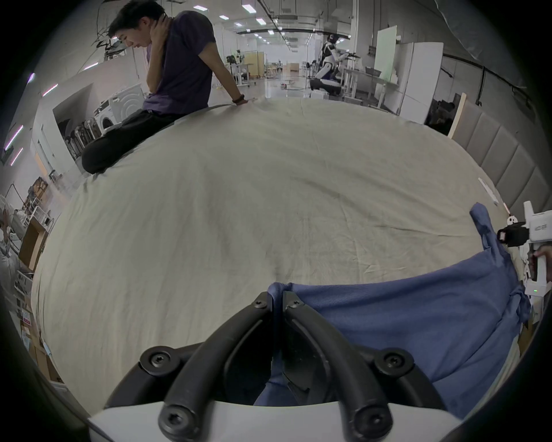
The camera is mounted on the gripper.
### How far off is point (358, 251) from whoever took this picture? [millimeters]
179 mm

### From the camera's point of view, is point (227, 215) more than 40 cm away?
no

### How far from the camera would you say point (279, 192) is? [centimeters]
23.8 cm

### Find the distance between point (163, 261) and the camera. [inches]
7.0 in

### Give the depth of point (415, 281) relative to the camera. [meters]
0.130 m

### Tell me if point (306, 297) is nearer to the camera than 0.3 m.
yes

